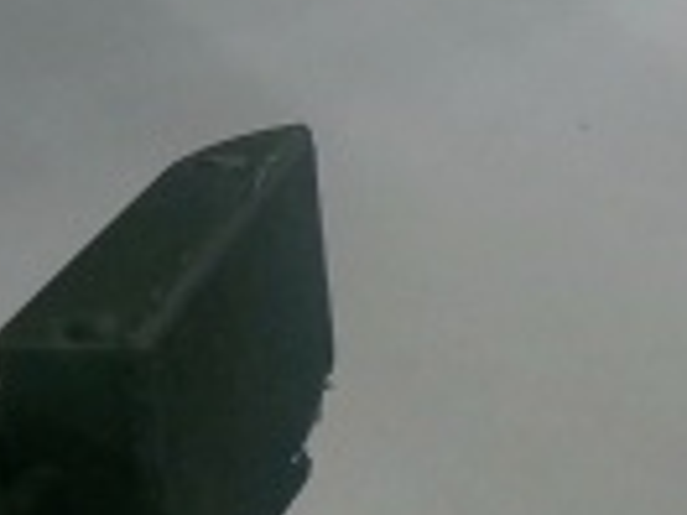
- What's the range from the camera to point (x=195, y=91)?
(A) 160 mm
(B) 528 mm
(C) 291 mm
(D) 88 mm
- (C) 291 mm
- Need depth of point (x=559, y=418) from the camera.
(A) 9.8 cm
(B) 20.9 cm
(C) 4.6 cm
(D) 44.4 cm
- (B) 20.9 cm
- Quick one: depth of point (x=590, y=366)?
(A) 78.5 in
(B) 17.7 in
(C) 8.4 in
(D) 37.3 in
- (C) 8.4 in
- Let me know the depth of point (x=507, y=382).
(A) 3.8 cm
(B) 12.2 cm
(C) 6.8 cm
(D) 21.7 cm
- (D) 21.7 cm
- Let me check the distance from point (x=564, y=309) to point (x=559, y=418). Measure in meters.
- 0.025 m
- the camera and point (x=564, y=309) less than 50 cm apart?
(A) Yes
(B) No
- (A) Yes
